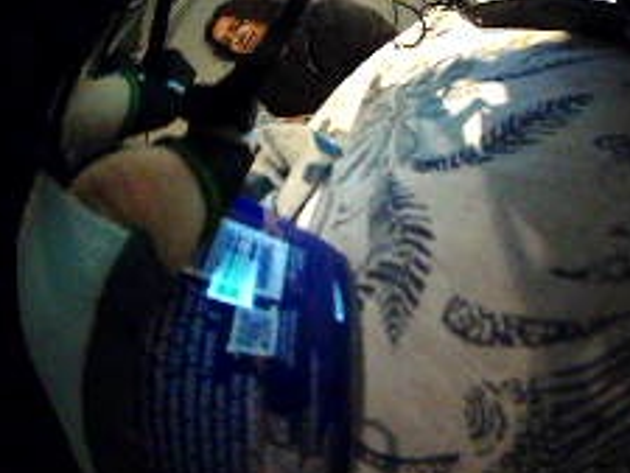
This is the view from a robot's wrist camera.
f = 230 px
* **the surface at [404, 104] depth (from camera):** 0.12 metres
* **the surface at [438, 130] depth (from camera):** 0.08 metres
* **the surface at [407, 326] depth (from camera):** 0.06 metres
* **the surface at [317, 152] depth (from camera):** 0.17 metres
